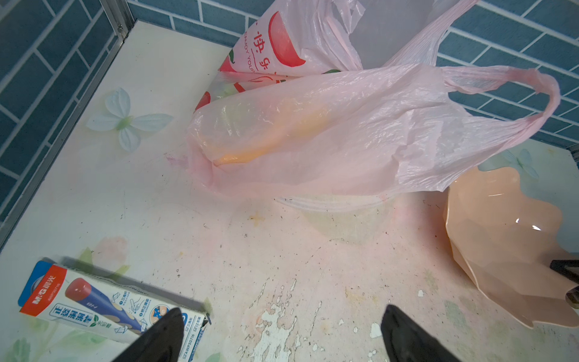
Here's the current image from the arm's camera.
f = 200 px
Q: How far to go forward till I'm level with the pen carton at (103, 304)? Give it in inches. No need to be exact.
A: Only counting the approach direction, the pen carton at (103, 304) is forward of the fingertip plane by 4 inches.
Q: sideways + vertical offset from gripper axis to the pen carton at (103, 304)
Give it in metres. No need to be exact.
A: To line the gripper up with the pen carton at (103, 304) in its own frame, it should move 0.20 metres to the left and 0.12 metres down.
